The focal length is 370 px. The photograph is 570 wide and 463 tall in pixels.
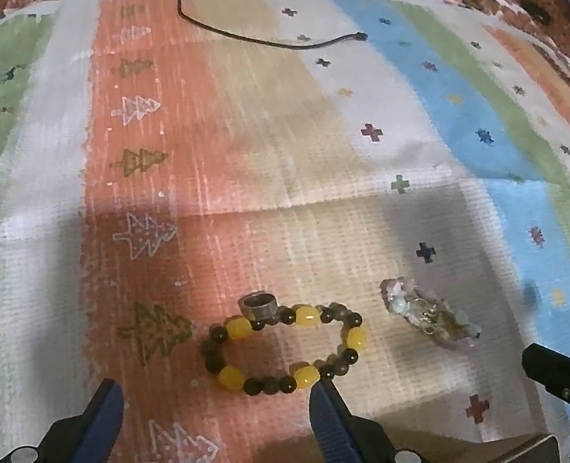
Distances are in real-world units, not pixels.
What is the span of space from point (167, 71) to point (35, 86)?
13.8 cm

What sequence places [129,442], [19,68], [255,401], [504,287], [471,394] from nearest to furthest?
[129,442] < [255,401] < [471,394] < [504,287] < [19,68]

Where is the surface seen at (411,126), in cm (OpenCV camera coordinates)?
(12.1, -10.1, 32.7)

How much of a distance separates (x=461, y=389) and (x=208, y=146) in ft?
0.81

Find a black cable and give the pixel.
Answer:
(272, 43)

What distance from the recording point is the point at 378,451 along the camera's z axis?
7.6cm

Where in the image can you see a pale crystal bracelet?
[430,320]

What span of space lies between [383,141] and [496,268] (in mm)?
138

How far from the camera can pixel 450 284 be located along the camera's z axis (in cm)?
24.6

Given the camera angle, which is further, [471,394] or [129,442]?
[471,394]

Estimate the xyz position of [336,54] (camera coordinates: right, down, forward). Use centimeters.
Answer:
(6.4, -19.6, 37.7)

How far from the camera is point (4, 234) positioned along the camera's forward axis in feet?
0.67

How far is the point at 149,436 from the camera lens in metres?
0.16

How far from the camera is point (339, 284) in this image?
0.760 ft

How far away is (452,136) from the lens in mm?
333

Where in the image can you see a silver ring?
(259,307)

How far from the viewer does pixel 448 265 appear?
25.4 cm

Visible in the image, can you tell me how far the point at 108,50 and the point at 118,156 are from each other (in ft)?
0.56

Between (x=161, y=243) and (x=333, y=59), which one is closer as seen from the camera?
(x=161, y=243)

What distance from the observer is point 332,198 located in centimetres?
26.6
